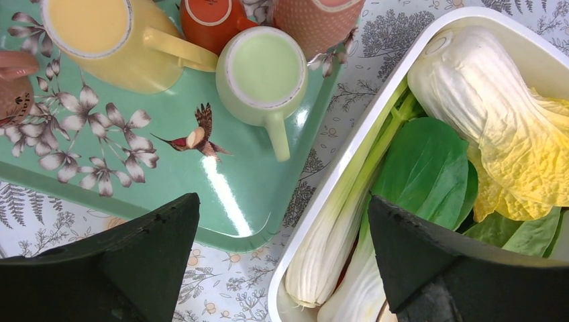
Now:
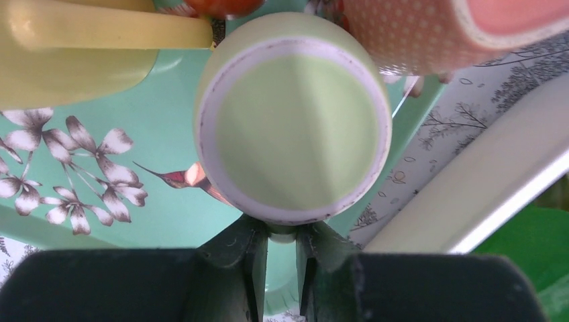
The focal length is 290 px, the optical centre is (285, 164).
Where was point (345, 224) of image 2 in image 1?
[300, 164]
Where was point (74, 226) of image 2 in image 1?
[100, 190]
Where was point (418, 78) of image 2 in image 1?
[329, 65]
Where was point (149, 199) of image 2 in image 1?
[160, 161]
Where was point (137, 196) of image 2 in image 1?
[151, 160]
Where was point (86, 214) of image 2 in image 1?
[111, 178]
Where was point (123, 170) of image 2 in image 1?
[142, 140]
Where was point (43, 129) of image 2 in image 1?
[89, 113]
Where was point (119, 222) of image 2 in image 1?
[135, 183]
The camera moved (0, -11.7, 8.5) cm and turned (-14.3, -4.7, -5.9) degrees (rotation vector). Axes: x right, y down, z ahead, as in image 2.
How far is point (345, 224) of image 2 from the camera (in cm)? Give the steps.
In image 1: (300, 164)
Lens distortion: small
Corrected for the turn = (300, 164) rotated by (14.3, 4.7, 5.9) degrees = (329, 93)
Shift in y = 93 − 224 = -131 px
Pixels from centre = 93 − 164 = -71 px
Depth = (focal length × move down − pixels from centre × move ahead) ÷ shift = (290 × (-11.7) − (-71) × 8.5) ÷ (-131) = (-3393 − (-603.5)) ÷ (-131) = -2789.5 ÷ (-131) = 21.3 cm
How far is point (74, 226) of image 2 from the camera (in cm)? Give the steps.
In image 1: (100, 190)
Lens distortion: small
Corrected for the turn = (100, 190) rotated by (14.3, 4.7, 5.9) degrees = (131, 100)
Shift in y = 100 − 226 = -126 px
Pixels from centre = 100 − 164 = -64 px
Depth = (focal length × move down − pixels from centre × move ahead) ÷ shift = (290 × (-11.7) − (-64) × 8.5) ÷ (-126) = (-3393 − (-544)) ÷ (-126) = -2849 ÷ (-126) = 22.6 cm
